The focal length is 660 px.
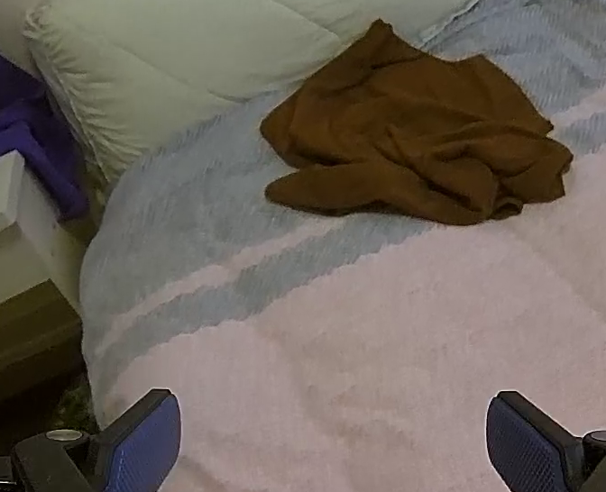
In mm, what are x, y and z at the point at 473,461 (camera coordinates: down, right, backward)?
(184, 144, -534)

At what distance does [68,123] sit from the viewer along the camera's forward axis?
112.3 cm

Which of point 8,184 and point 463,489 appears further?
point 8,184

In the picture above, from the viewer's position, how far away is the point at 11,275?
88.1 centimetres

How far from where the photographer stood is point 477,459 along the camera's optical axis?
0.535 meters

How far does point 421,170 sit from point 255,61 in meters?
0.357

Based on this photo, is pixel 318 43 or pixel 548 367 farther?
pixel 318 43

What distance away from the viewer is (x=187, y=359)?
0.666 meters

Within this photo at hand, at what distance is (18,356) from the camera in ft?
4.893

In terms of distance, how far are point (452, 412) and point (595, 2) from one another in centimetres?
74.1

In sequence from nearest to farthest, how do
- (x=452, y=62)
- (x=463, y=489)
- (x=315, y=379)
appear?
(x=463, y=489) < (x=315, y=379) < (x=452, y=62)

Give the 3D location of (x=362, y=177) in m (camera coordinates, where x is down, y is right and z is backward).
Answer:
(-0.079, 0.068, -0.761)

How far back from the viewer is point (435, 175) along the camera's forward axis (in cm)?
74.7

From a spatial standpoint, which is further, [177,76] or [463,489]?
[177,76]

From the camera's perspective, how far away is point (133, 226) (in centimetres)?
87.1

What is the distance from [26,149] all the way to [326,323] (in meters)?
0.585

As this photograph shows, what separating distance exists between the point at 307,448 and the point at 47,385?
3.809 feet

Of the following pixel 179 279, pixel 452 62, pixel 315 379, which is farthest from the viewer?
pixel 452 62

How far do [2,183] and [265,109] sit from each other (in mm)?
395

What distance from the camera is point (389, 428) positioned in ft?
1.895

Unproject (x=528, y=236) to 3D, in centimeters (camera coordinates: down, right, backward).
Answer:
(-1.0, 25.0, -71.1)

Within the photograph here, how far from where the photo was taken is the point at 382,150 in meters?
0.806

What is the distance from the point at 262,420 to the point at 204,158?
0.436m
